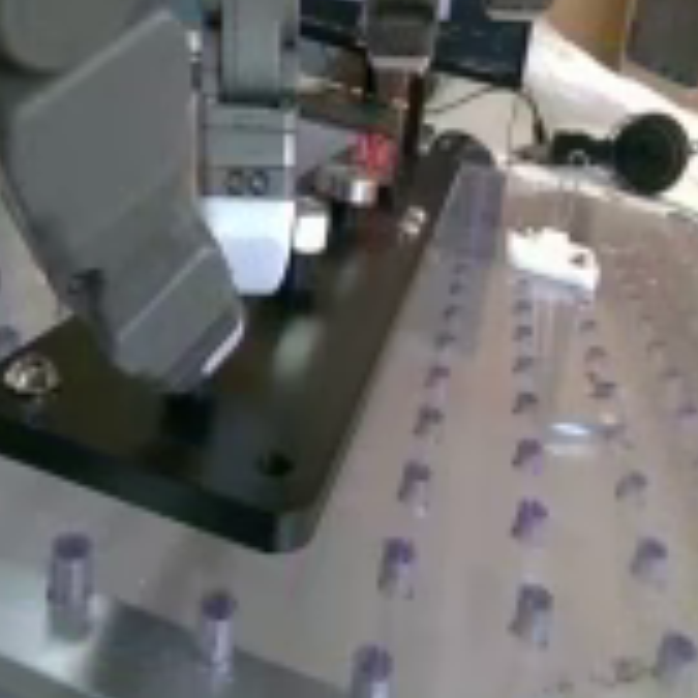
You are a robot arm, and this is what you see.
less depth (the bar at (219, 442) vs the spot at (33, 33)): spot at (33, 33)
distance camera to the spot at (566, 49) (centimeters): 112
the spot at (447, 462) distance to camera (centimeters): 16
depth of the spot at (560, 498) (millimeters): 159
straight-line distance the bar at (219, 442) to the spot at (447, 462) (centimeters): 5
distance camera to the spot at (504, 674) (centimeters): 11
